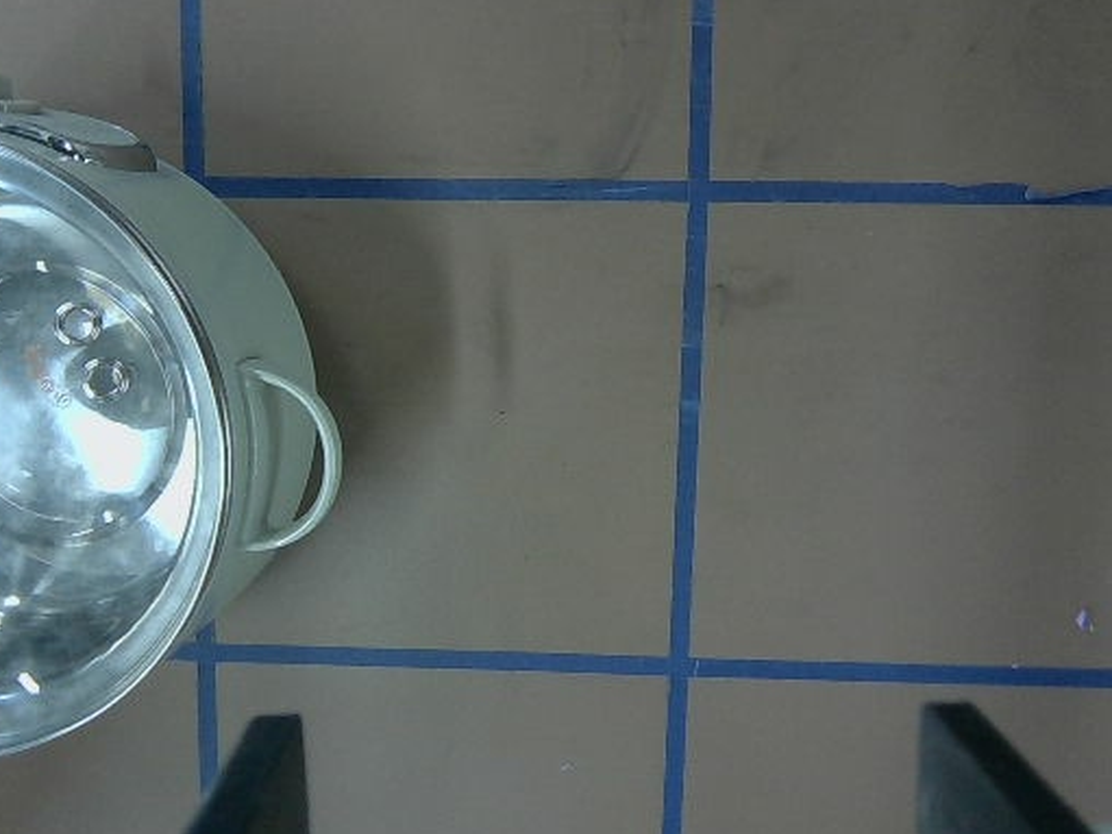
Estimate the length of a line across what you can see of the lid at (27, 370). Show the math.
True size ≈ 22.9 cm
Edge pixels: (27, 144), (27, 743)
Size in the image = 743 − 144 = 599 px
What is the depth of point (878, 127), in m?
0.471
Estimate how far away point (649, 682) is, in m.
0.512
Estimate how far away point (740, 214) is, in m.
0.479
